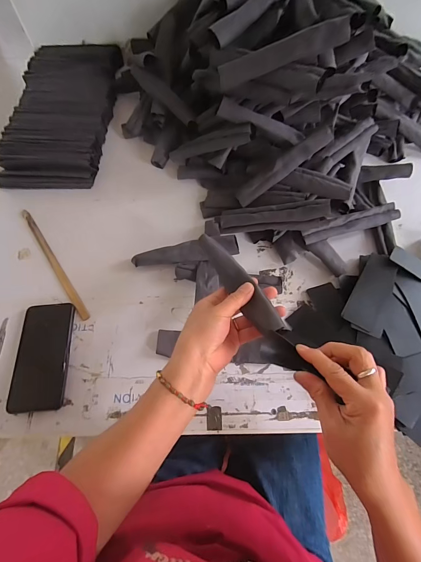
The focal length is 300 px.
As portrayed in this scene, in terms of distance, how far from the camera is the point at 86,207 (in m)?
0.603

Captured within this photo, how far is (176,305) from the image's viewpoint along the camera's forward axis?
0.510m

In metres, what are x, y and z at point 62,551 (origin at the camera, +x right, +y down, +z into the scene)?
(-0.116, 0.211, 0.234)

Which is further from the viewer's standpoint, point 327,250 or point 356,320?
point 327,250

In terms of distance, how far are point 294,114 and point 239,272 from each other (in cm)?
34.5

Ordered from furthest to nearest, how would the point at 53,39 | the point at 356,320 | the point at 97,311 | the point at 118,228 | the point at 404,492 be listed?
the point at 53,39, the point at 118,228, the point at 97,311, the point at 356,320, the point at 404,492

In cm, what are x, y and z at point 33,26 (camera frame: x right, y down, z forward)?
(-42.3, -60.9, 71.7)

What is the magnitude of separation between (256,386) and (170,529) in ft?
0.672

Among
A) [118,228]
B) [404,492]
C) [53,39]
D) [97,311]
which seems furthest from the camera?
[53,39]

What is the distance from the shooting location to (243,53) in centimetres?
45.6

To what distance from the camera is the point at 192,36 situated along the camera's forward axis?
52.5 centimetres

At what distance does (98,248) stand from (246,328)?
0.333 metres

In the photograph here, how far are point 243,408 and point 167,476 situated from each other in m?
0.148

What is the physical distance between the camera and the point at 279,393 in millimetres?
454

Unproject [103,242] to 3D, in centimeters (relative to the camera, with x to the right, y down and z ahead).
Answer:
(-20.4, -7.4, 56.9)

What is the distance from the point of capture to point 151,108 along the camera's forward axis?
1.976 ft

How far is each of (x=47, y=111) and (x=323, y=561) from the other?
0.937m

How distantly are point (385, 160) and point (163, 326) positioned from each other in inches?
22.56

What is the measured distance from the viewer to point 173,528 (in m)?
0.329

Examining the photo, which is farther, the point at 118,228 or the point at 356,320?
the point at 118,228

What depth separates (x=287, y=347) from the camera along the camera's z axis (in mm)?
331

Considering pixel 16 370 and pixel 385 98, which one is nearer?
pixel 16 370

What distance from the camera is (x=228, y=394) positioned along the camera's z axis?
0.453 meters
